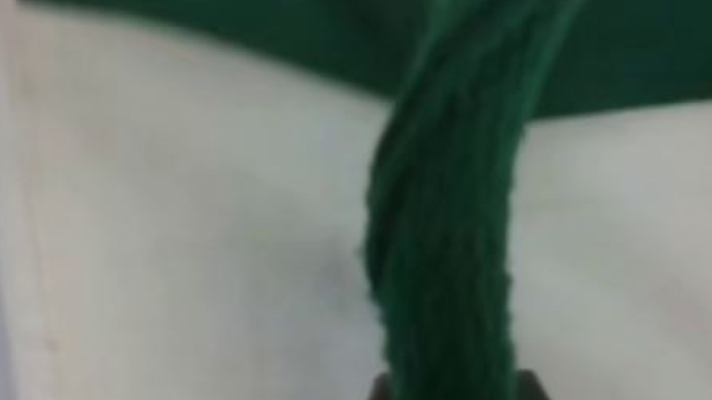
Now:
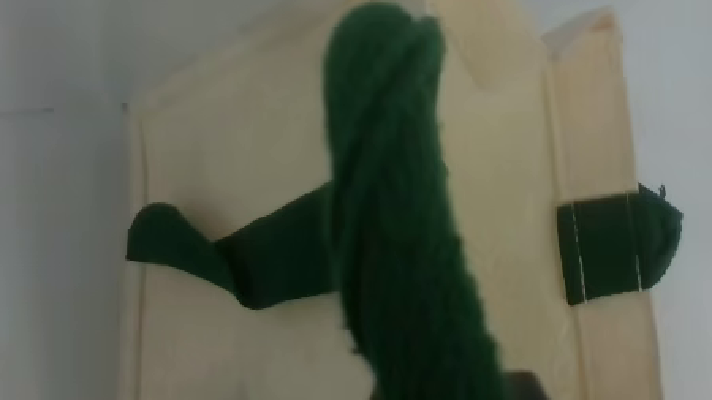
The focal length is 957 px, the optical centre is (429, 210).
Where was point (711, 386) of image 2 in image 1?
out of view
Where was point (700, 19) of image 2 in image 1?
out of view
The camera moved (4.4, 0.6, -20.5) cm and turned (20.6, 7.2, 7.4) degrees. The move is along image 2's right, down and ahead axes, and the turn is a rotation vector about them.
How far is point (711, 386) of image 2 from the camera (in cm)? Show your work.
Same point in image 1: out of view, so can't triangulate
Estimated depth ~ 50.1 cm
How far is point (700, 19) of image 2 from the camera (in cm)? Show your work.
Same point in image 1: out of view, so can't triangulate
Estimated depth ~ 55.1 cm
